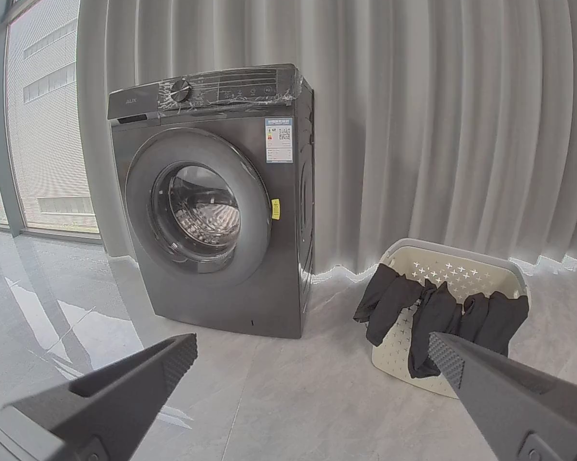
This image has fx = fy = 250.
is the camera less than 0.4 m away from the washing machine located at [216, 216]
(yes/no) No.
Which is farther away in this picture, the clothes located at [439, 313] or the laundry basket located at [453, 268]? The laundry basket.
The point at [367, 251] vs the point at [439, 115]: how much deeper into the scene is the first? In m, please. 0.276 m.
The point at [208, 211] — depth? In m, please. 0.804 m.
